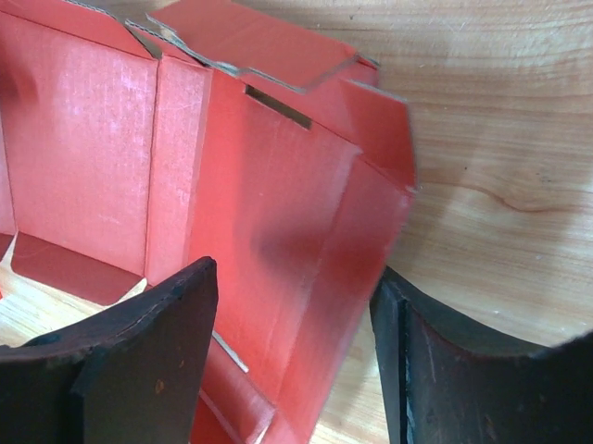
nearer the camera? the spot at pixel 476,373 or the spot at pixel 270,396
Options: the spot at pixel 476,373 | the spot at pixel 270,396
the spot at pixel 476,373
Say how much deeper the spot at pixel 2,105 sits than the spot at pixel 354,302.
5 cm
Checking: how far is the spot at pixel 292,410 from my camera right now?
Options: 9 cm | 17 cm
17 cm
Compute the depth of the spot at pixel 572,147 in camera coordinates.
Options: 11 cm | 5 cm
11 cm
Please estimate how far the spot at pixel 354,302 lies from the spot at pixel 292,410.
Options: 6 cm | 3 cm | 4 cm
6 cm
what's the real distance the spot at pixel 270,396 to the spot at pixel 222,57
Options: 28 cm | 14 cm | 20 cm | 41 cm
14 cm
